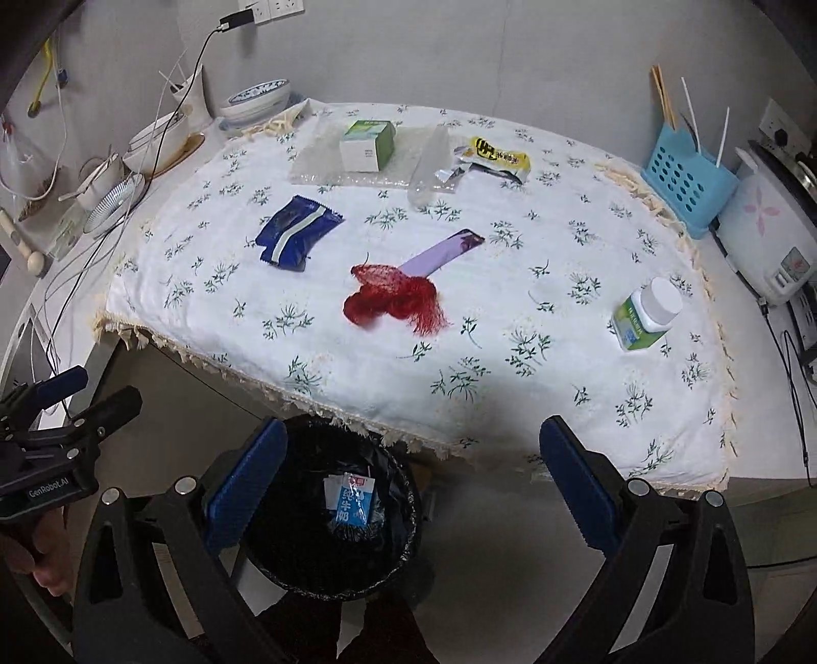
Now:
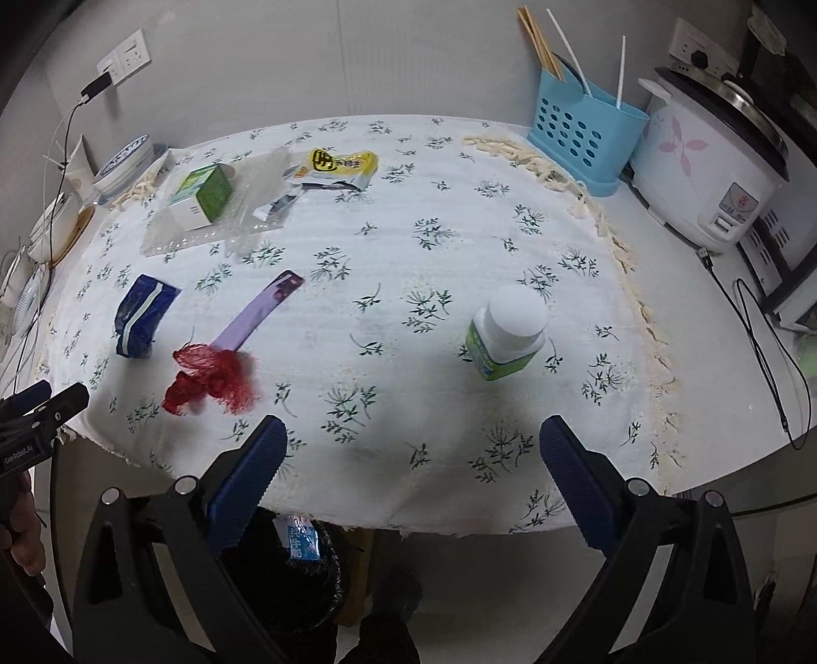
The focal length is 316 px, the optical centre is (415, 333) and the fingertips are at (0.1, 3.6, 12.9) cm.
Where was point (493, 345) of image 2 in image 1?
[646, 317]
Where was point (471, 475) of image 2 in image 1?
[614, 418]
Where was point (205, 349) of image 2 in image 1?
[393, 271]
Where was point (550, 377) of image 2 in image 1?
[663, 359]
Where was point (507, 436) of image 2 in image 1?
[638, 393]
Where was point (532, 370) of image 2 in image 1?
[653, 350]
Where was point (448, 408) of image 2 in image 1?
[601, 364]
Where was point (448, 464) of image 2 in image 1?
[601, 405]
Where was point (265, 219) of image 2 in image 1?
[444, 181]
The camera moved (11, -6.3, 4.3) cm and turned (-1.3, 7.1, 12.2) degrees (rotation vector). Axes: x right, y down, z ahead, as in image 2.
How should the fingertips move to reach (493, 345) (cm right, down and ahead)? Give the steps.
Match in image 1: (646, 317)
Lens distortion: too large to triangulate
Depth ≈ 18.8 cm
Right of the camera = (x − centre x) × depth ÷ focal length = (493 − 415) × 18.8 ÷ 316 = 4.6 cm
Down from the camera = (y − centre y) × depth ÷ focal length = (345 − 333) × 18.8 ÷ 316 = 0.7 cm
Offset = (right, down, depth) − fingertips = (4.6, 0.7, 18.8) − (0.1, 3.6, 12.9) = (4.5, -2.9, 5.9) cm
Between the fingers? no
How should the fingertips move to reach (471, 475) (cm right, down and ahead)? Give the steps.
Match in image 1: (614, 418)
Lens distortion: large, but it mostly cancels out here
Without the rotation = (614, 418) rotated by (1.3, -7.1, -12.2) degrees = (574, 368)
Parallax in y = 368 − 475 = -107 px
Pixels from centre = 368 − 333 = 35 px
Depth = (focal length × move down − pixels from centre × move ahead) ÷ parallax = (316 × (-6.3) − 35 × 4.3) ÷ (-107) = (-1990.8 − 150.5) ÷ (-107) = -2141.3 ÷ (-107) = 20.0 cm
Right of the camera ≈ 3.8 cm
Down from the camera ≈ 9.8 cm
Offset = (right, down, depth) − fingertips = (3.8, 9.8, 20.0) − (0.1, 3.6, 12.9) = (3.7, 6.2, 7.1) cm
Between the fingers? no
